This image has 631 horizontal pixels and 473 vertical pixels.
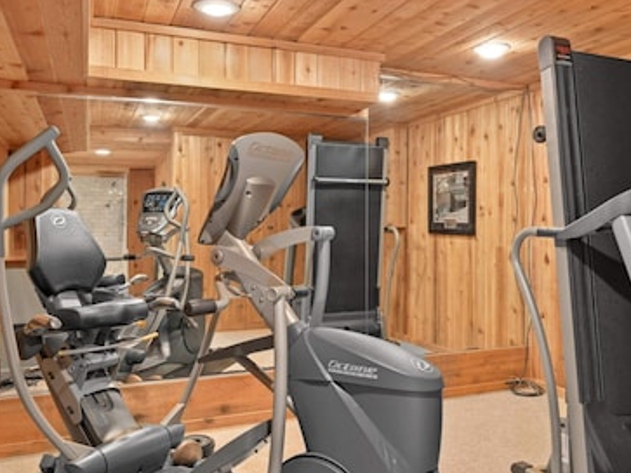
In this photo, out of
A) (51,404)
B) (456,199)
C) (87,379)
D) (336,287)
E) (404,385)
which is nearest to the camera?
(404,385)

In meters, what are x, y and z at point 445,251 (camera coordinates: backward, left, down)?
(-5.43, -1.13, 0.13)

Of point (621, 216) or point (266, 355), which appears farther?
point (266, 355)

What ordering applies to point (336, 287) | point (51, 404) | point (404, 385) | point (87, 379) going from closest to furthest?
point (404, 385) → point (87, 379) → point (51, 404) → point (336, 287)

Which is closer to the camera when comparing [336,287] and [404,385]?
[404,385]

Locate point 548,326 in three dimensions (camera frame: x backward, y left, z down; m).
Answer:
(-4.53, -1.70, 0.65)

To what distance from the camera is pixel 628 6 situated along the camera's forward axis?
121 inches

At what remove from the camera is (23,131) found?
467 cm

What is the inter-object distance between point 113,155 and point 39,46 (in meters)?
1.18

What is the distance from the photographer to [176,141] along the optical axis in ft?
12.3

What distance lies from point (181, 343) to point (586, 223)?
2592mm

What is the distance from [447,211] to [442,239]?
0.26 meters

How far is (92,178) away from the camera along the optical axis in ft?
12.0

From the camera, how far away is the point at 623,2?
3.03 m

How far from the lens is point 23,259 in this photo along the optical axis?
15.1 ft

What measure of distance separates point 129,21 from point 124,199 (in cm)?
97

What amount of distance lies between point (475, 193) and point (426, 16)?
217 cm

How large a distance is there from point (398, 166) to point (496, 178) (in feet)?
2.90

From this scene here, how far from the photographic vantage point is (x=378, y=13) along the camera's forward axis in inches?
127

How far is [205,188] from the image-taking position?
3.72 m

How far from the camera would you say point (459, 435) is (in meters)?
3.60

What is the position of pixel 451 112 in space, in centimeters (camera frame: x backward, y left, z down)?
(-527, -115, -105)

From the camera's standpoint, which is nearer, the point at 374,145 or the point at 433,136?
the point at 374,145
